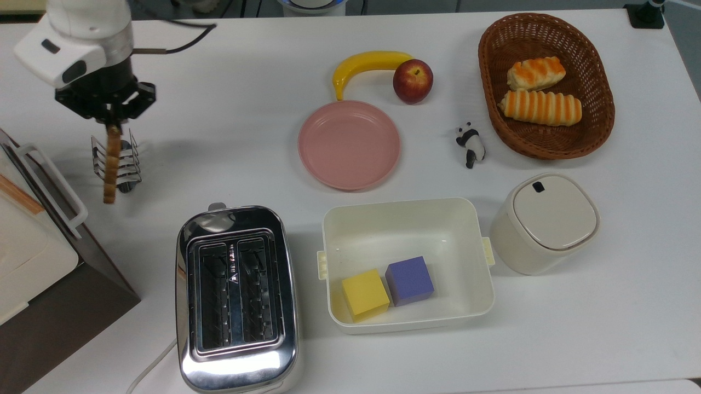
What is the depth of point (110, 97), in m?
0.68
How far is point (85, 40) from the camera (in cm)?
54.4
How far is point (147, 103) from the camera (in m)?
0.70
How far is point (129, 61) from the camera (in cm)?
62.5
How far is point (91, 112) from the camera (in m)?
0.70
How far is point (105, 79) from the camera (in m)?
0.61
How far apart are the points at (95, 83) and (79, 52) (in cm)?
7.5
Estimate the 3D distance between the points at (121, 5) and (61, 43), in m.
0.08
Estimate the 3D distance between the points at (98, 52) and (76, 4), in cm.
6.5
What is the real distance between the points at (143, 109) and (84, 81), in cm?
10.5
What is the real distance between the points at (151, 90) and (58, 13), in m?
0.18
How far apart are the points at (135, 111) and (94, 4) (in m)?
0.22
